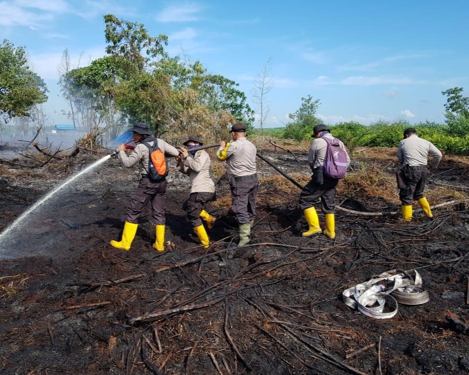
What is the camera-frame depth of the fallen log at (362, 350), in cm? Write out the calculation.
Edge pixels: (345, 357), (375, 345)
Physical size parallel to the image plane ≈ 27.3 cm
Size in the image = √((375 - 345)² + (357 - 345)²) = 32 px
Focal length ≈ 360 px
Distance from the camera = focal length × physical size / size in the image = 360 × 27.3 / 32 = 307.1 cm
